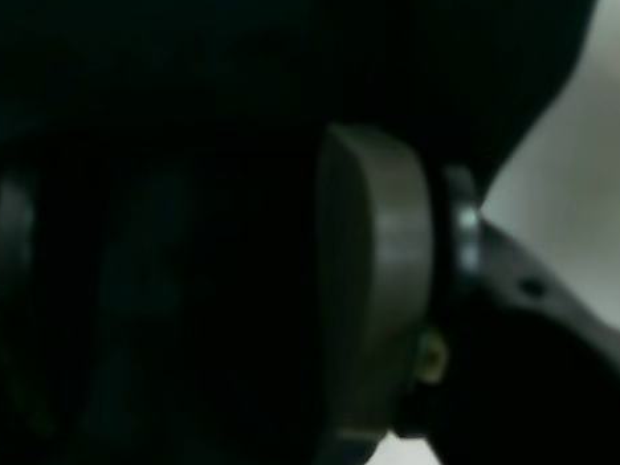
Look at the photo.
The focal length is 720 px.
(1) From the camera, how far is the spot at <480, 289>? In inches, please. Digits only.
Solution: 3.5
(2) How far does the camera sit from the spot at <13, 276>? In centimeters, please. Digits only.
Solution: 8.4
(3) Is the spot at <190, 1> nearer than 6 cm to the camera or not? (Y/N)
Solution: N.
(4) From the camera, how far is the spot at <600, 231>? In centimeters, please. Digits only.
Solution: 17.0
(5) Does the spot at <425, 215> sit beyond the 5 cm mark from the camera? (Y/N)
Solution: Y.
